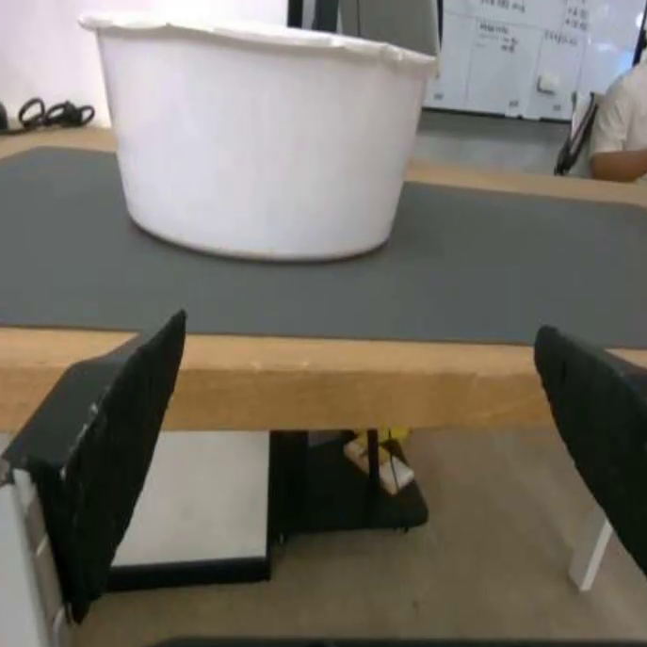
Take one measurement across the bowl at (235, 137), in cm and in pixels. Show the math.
Actual size: about 18.9 cm
Opposite edges: (111, 123), (407, 158)
Size in the image = sqrt((407 - 111)^2 + (158 - 123)^2) = 298 px
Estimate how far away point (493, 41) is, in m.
2.841
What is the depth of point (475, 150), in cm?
317.1
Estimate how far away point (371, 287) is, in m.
0.280
